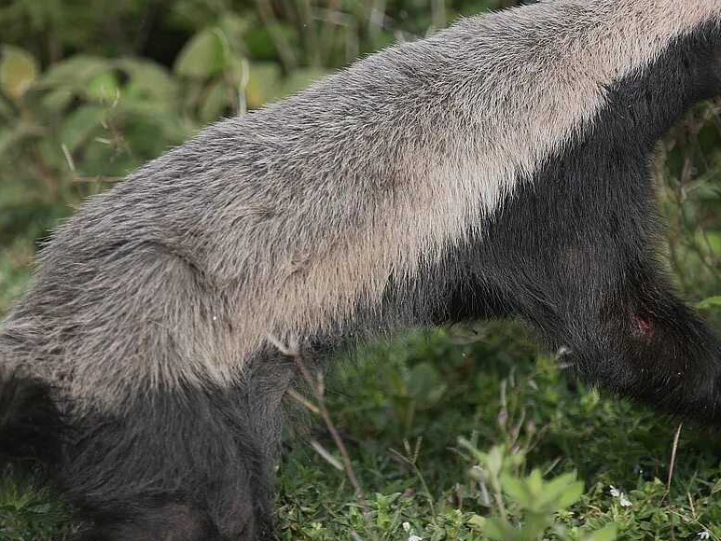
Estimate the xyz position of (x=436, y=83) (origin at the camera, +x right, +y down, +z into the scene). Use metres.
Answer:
(0.23, -0.57, 7.08)

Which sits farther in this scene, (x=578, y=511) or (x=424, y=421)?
(x=424, y=421)

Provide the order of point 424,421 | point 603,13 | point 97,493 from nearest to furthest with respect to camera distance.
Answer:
point 97,493 < point 603,13 < point 424,421

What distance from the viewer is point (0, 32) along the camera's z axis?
46.3 ft

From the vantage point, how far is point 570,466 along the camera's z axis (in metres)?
8.28

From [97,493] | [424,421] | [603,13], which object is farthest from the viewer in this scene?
[424,421]

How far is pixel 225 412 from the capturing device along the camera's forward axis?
630cm

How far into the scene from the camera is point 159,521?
5948mm

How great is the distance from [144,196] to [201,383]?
0.80 metres

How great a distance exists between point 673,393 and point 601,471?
64 cm

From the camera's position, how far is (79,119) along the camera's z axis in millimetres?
11361

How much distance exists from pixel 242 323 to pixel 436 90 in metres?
1.09

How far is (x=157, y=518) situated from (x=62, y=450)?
0.37 metres

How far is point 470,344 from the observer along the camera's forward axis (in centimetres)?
922

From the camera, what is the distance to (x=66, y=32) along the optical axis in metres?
13.4

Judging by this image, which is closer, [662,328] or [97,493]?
[97,493]

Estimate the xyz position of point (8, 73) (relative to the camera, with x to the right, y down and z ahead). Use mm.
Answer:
(-1756, -985, 11633)

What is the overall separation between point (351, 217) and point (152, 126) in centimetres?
512

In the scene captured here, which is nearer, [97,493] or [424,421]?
[97,493]

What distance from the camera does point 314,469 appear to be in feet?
26.9

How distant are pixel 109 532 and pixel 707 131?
6.52 metres

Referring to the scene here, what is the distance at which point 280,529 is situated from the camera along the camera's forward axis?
747 cm

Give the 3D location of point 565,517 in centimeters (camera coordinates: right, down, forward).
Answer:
(64, 77, 731)
